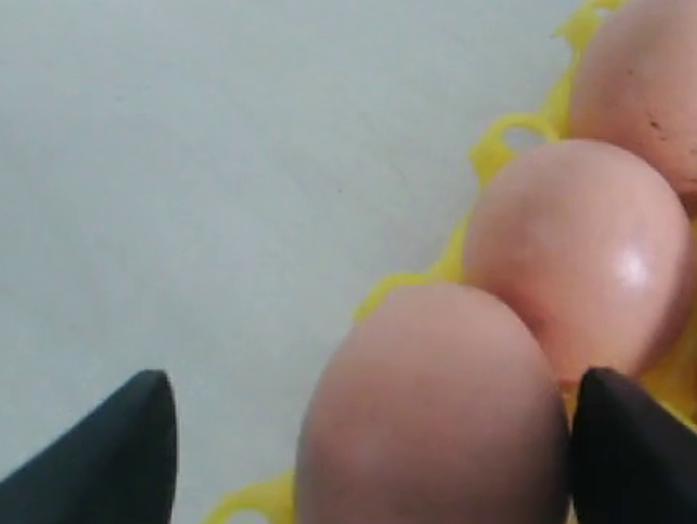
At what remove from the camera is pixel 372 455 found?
101mm

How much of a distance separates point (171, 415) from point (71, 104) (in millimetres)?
148

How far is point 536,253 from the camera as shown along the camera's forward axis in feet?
0.43

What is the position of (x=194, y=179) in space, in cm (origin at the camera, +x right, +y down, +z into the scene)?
(-4.2, -2.3, 21.5)

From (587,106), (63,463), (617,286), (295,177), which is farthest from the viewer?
(295,177)

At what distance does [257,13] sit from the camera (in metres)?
0.25

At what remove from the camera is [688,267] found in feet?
0.43

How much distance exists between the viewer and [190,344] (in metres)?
0.19

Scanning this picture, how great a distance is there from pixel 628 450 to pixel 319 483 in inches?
1.57

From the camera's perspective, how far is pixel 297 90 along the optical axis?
9.18 inches

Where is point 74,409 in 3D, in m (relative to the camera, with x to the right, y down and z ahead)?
(-0.061, 0.033, 0.179)

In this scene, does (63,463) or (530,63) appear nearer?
(63,463)

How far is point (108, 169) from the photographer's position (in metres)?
0.22

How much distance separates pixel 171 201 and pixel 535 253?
0.373 ft

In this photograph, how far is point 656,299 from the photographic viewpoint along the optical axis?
0.424 feet

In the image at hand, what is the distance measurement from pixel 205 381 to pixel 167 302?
2.4cm

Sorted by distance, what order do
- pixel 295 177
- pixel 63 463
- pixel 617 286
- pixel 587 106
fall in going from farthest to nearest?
pixel 295 177 → pixel 587 106 → pixel 617 286 → pixel 63 463

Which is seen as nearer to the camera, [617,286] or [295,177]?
[617,286]

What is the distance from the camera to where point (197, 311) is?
192 millimetres

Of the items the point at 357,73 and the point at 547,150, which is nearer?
the point at 547,150

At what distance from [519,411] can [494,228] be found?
0.141 feet

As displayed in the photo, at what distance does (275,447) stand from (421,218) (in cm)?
7.1

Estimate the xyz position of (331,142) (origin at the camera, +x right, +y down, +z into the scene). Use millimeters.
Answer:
(-5, -34, 221)
